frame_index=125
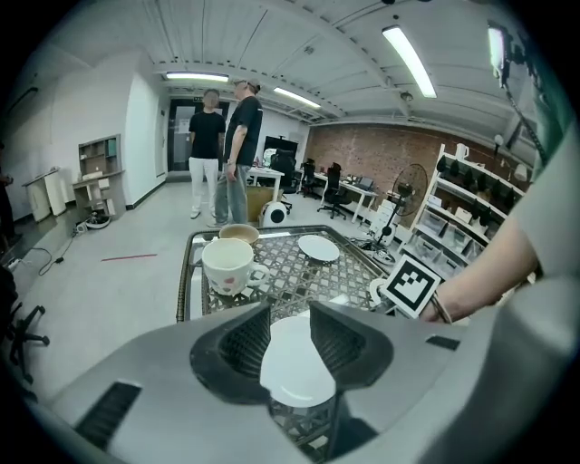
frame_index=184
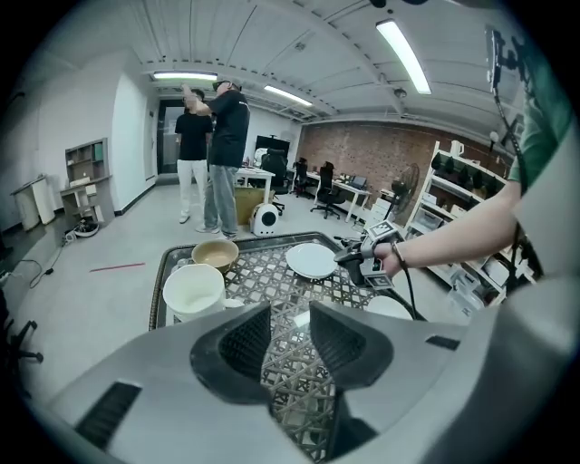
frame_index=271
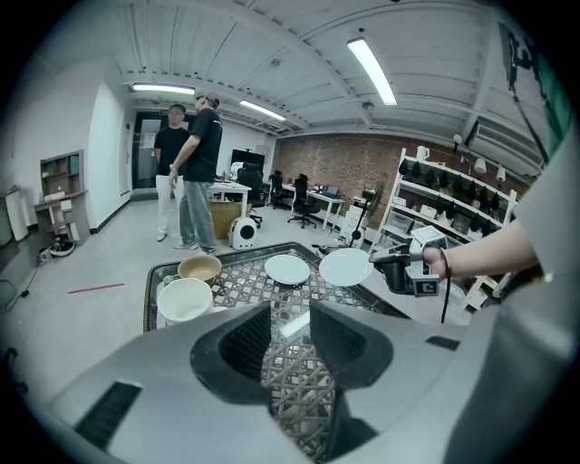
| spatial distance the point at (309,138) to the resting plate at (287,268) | 4.68 metres |
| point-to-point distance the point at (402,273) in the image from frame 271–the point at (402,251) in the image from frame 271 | 0.05 metres |
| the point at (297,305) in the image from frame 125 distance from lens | 0.30 metres |
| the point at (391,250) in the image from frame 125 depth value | 2.10 metres |
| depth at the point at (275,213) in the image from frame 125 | 1.68 metres |
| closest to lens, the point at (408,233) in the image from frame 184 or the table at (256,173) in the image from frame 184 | the table at (256,173) in the image from frame 184 |
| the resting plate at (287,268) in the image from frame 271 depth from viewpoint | 0.49 metres |
